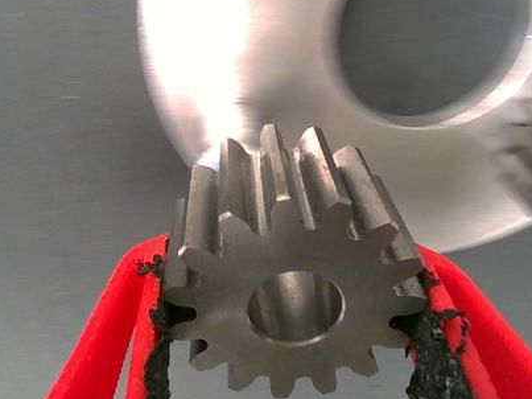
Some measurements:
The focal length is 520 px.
> how wide the gear near [295, 260] is in cm? Just the number.
3.9
